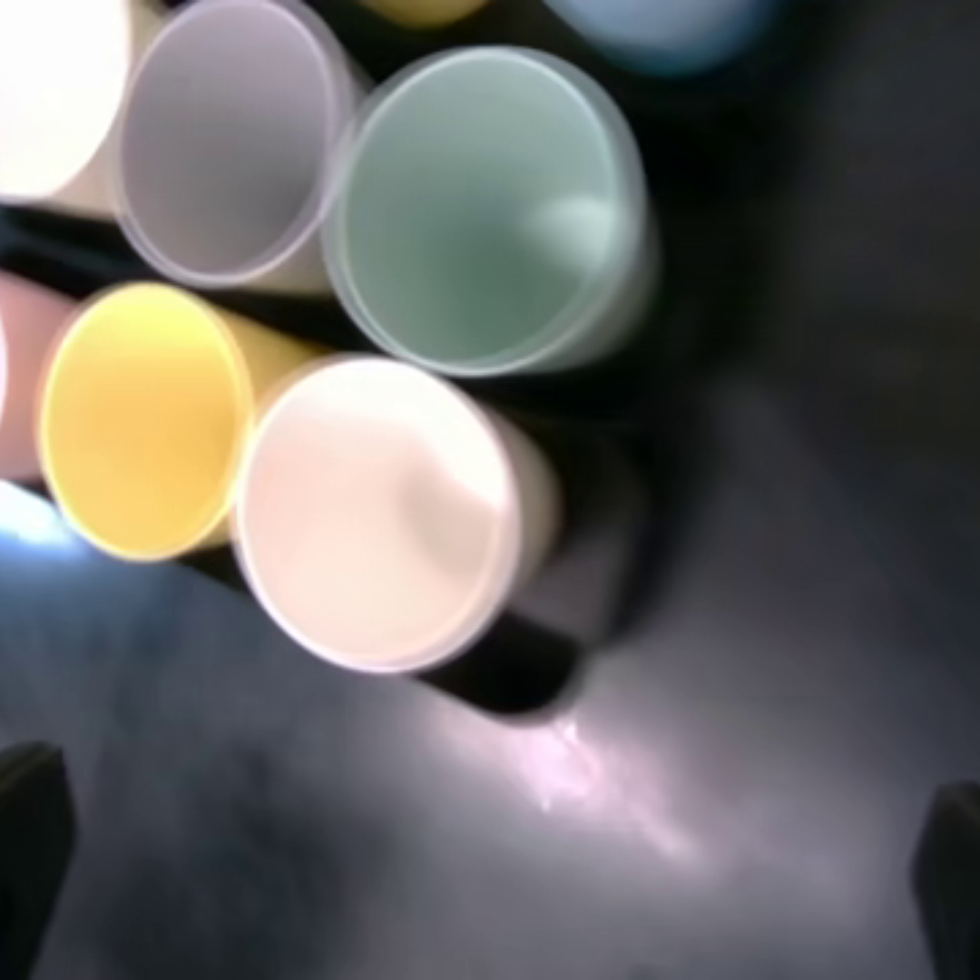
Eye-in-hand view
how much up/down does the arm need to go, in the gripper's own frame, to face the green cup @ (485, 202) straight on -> Up: 1.3 in
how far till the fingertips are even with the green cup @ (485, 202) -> ~6.5 in
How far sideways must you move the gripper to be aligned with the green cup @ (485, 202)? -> Left: 0.2 in
